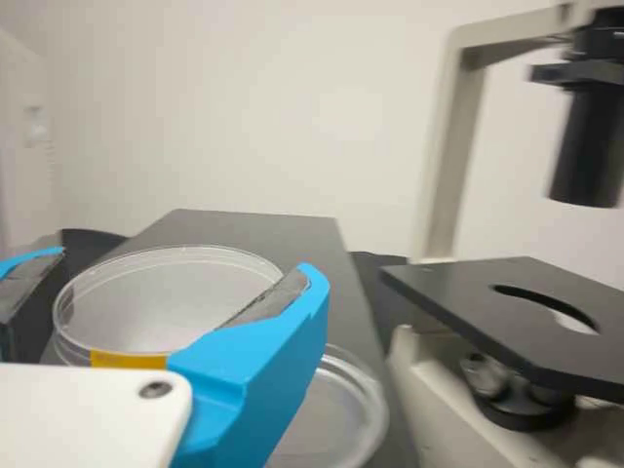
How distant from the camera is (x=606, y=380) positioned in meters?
0.212

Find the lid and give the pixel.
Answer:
[160, 297]

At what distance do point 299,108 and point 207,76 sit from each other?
0.681 ft

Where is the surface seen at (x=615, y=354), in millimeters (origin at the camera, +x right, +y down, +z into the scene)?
(172, 67, 240)

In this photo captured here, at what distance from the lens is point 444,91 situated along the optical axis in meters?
0.375

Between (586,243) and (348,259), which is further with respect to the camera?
(586,243)

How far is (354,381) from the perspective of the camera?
218 millimetres

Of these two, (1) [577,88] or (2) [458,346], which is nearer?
(1) [577,88]

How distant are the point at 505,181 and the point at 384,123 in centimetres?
29.7

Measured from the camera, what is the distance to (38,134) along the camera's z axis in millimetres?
437

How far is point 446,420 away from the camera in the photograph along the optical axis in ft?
1.070

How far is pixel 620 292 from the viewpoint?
1.113ft

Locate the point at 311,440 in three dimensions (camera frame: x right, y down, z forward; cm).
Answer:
(0.2, 9.0, 18.8)

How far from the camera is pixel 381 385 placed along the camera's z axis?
0.231 metres

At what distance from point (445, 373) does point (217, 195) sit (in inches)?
29.00

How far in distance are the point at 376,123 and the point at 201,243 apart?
60.2 cm

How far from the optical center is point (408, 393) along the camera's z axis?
369 mm
